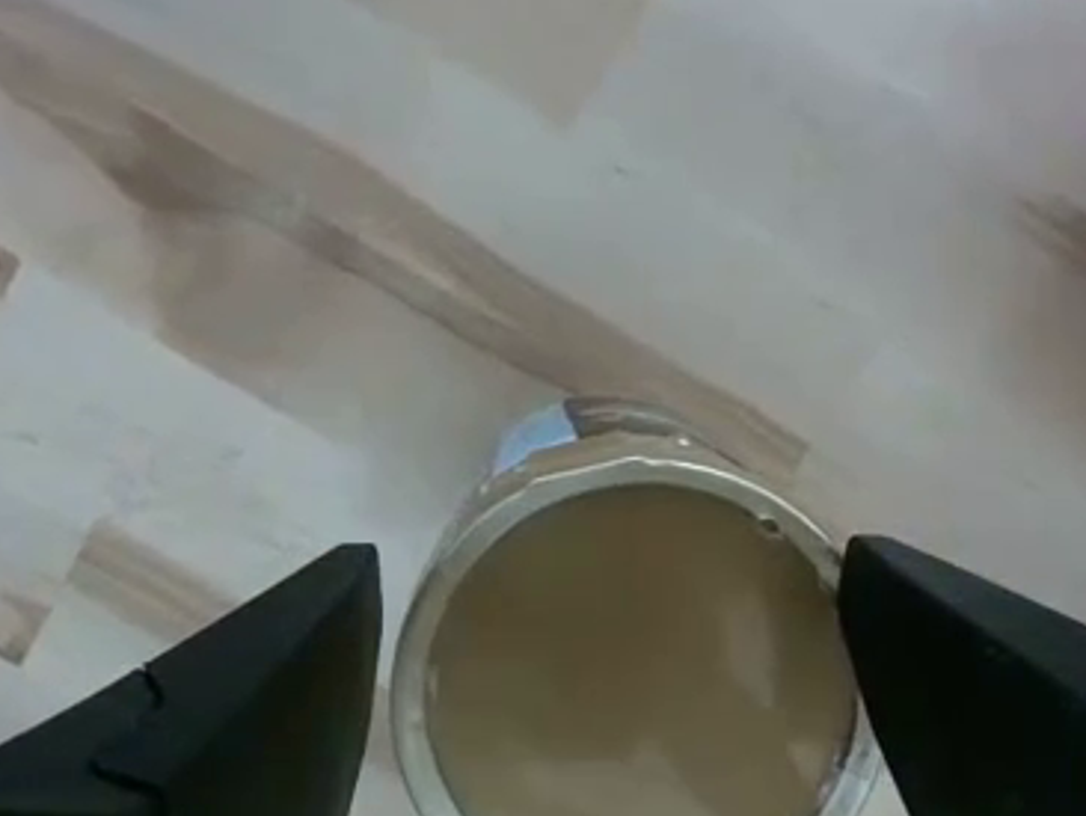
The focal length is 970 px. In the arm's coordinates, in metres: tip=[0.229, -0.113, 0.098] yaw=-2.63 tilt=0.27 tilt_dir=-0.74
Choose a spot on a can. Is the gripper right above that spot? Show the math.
Can: at (639, 752)
Spot straight below the gripper: (638, 587)
Error right in the picture ≈ 0.000 m
Error up in the picture ≈ -0.021 m
Picture right, in the arm's axes = (cos(yaw), sin(yaw)) = (cos(-2.63), sin(-2.63)) = (-0.872, -0.490)
Picture up, in the arm's axes = (-sin(yaw), cos(yaw)) = (0.490, -0.872)
Move = error right · picture right + error up · picture up = 0.000 · (-0.872, -0.490) + (-0.021) · (0.490, -0.872) = (-0.010, 0.018) m
Target = tip + move = (0.229, -0.113) + (-0.010, 0.018) = (0.219, -0.095) m
Distance to move = √((-0.010)² + 0.018²) = 0.021 m
Lined up (within 0.02 m)? 0.021 ≥ 0.02, so no
